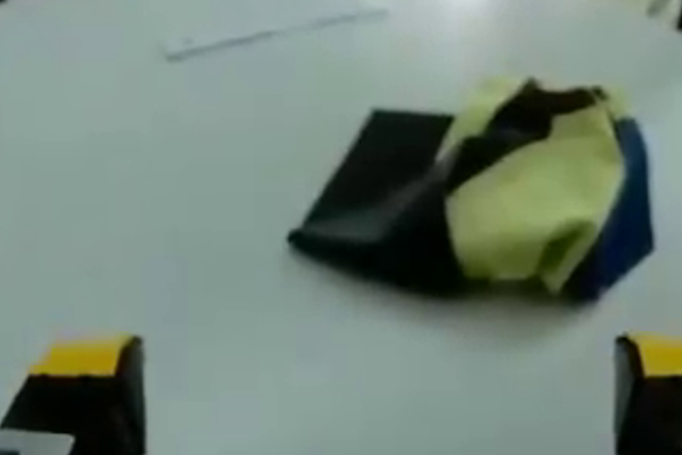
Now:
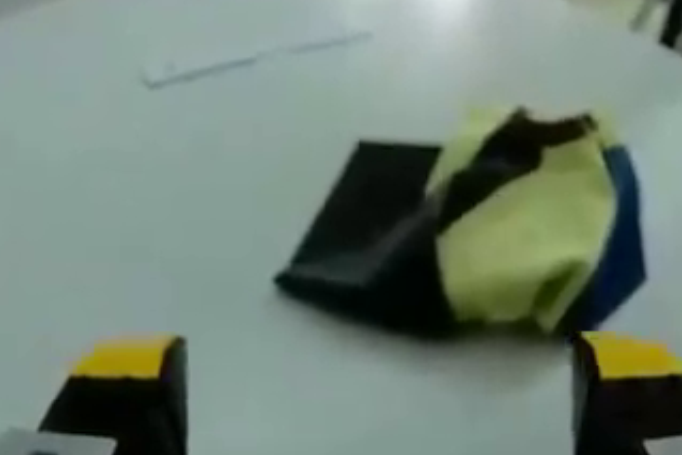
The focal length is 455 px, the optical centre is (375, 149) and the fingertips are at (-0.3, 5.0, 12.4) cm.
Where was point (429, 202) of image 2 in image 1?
[438, 168]
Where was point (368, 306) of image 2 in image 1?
[379, 264]
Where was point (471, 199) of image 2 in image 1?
[480, 164]
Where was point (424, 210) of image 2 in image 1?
[433, 175]
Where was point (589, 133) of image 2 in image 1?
[598, 103]
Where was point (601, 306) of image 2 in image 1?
[608, 271]
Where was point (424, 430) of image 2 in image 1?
[431, 386]
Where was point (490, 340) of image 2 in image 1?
[497, 299]
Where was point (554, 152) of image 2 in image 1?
[563, 120]
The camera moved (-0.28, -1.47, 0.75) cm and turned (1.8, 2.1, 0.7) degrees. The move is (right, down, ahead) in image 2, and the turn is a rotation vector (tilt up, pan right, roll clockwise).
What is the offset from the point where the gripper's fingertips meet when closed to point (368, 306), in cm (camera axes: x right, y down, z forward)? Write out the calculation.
Same point in image 1: (379, 264)
Lens distortion: too large to triangulate
Depth by eye: about 24.2 cm
Right of the camera: about -0.4 cm
Down from the camera: about 8.7 cm
From the fingertips = (right, down, depth) - fingertips = (-0.4, 8.7, 24.2) - (-0.3, 5.0, 12.4) = (-0.1, 3.7, 11.8) cm
Would the fingertips close on that exact spot? no
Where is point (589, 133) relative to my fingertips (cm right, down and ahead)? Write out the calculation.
Same point in image 1: (598, 103)
Lens distortion: too large to triangulate
Depth by eye: about 29.5 cm
Right of the camera: about 15.0 cm
Down from the camera: about -1.1 cm
From the fingertips = (right, down, depth) - fingertips = (15.0, -1.1, 29.5) - (-0.3, 5.0, 12.4) = (15.3, -6.1, 17.1) cm
Would the fingertips close on that exact spot? no
